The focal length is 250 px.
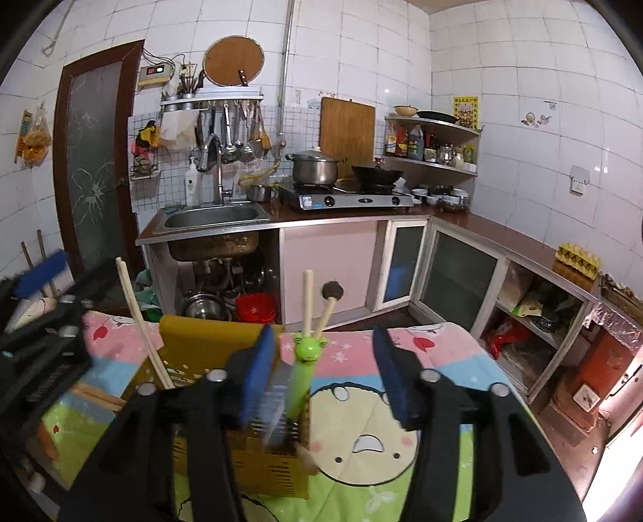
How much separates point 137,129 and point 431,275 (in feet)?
6.576

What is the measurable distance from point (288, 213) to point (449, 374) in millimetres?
981

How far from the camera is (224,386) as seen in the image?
7.1 cm

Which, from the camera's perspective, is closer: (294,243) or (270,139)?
(294,243)

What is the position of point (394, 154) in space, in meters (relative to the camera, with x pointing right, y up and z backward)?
(0.538, 0.820, -1.677)

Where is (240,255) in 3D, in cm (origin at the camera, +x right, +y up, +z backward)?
(-37.0, 3.8, -108.1)

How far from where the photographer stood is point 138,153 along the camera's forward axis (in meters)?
0.960

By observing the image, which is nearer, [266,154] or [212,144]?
[212,144]

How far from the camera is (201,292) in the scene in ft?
3.931

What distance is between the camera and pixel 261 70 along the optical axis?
1127 mm

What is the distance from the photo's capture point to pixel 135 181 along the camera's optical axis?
1.091 meters

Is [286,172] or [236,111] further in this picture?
[286,172]

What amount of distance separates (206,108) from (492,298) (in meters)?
1.829

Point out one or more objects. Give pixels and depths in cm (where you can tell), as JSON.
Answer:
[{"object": "blurred grey-blue spoon", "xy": [275, 410]}, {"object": "yellow slotted utensil basket", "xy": [201, 341], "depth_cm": 17.0}, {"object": "cartoon cloth", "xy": [362, 442], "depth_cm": 22.2}]

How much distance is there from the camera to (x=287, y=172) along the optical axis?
4.769 ft

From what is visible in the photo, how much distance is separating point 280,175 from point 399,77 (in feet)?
4.241

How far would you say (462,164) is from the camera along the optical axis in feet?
4.834

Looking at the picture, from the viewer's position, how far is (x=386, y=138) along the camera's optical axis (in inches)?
65.55
